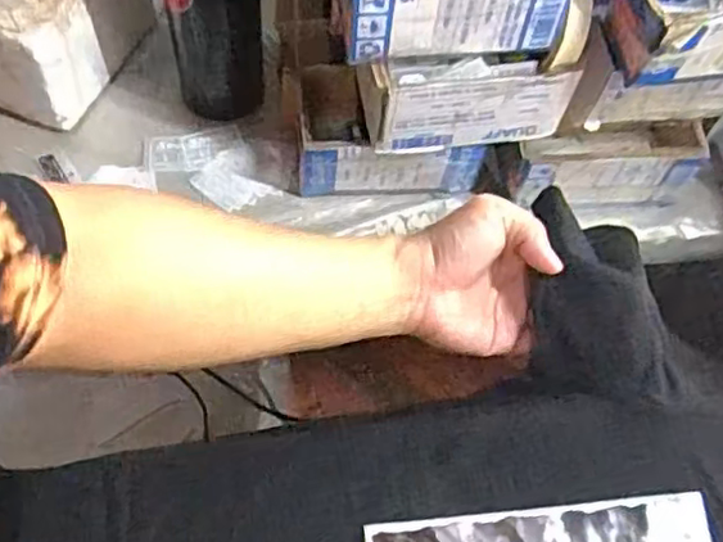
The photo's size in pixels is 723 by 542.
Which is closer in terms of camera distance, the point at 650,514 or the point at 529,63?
the point at 650,514

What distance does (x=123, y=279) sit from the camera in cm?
36.6

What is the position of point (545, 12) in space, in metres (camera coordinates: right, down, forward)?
(0.127, -0.180, 0.559)

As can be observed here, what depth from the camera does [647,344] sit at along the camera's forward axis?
1.641 feet

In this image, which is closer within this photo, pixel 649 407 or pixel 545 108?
pixel 649 407

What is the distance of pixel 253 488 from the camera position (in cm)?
45.4

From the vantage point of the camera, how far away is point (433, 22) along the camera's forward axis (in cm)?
54.8

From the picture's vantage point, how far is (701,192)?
73.3 centimetres

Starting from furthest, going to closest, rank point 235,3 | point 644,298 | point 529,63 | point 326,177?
point 235,3, point 326,177, point 529,63, point 644,298

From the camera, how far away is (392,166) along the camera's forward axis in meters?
0.68

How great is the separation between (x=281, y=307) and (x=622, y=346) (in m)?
0.21

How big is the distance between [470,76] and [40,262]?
0.36 metres

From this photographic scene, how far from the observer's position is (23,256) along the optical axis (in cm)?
31.8

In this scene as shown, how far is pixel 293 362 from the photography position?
1.15 meters

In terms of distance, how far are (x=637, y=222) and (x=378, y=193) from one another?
23.3cm

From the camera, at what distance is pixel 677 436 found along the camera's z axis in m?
0.48

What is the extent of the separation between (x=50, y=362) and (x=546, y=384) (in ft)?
0.94

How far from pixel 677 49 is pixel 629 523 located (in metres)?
0.31

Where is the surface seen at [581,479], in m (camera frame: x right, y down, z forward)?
(0.128, 0.122, 0.468)

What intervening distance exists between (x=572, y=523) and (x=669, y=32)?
1.042 feet

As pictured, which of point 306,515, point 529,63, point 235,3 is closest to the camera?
point 306,515

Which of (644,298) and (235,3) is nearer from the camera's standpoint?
(644,298)

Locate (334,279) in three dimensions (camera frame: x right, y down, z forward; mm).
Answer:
(-16, 5, 459)
